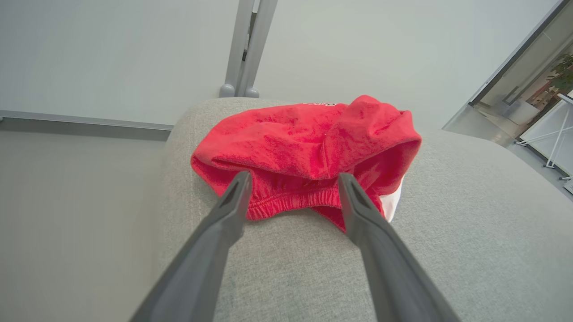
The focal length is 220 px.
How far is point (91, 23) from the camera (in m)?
0.429
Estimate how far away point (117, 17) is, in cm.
43.6
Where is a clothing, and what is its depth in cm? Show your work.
Pixel: (297, 143)
Edge pixels: (205, 181), (414, 155)
Size in pixels = √((414 - 205)² + (181 - 155)²) = 211 px
Actual size ≈ 18.4 cm
Depth = focal length · actual size / size in pixels = 220 · 18.4 / 211 = 19.2 cm
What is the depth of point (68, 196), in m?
0.475
